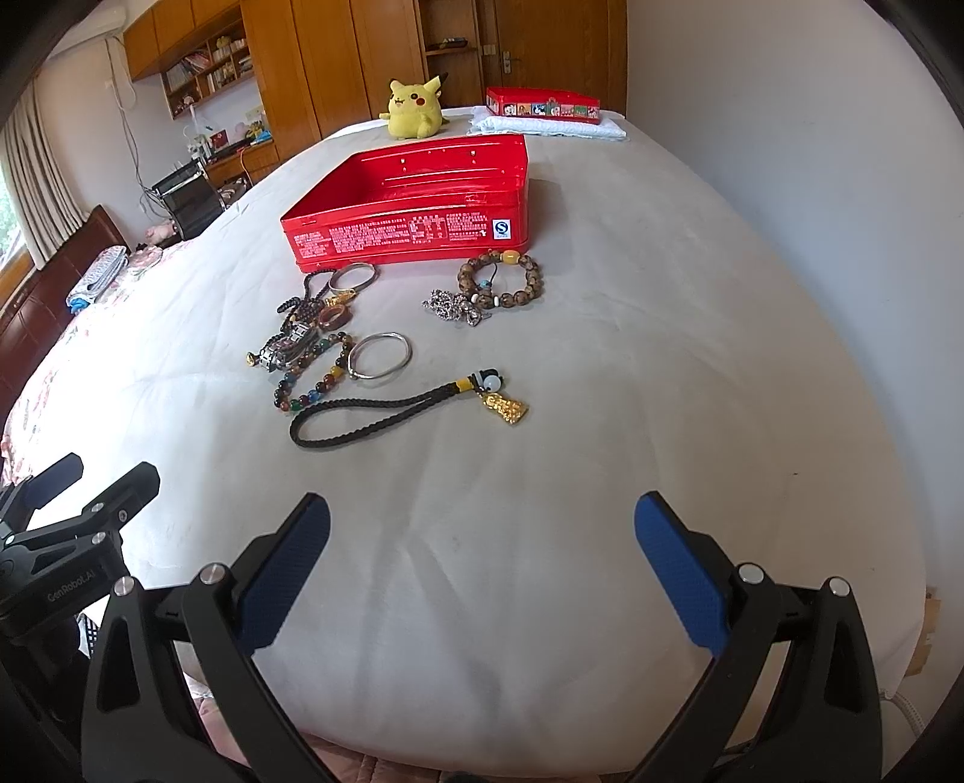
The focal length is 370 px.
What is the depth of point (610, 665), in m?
0.127
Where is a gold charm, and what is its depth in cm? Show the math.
Position in the image: (497, 403)
Opposite edges: (481, 399), (523, 416)
Size in the image = √((523 - 481)² + (416 - 399)²) = 45 px
Real size ≈ 2.7 cm
Depth = focal length · real size / size in the image = 370 · 2.7 / 45 = 22.2 cm
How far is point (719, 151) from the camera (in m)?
1.040
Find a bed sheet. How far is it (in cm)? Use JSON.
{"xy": [483, 618], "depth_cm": 14.8}
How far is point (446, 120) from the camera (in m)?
0.788
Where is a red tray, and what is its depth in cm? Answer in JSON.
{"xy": [440, 197], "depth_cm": 28.1}
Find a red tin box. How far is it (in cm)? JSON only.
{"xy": [510, 102], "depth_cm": 62.9}
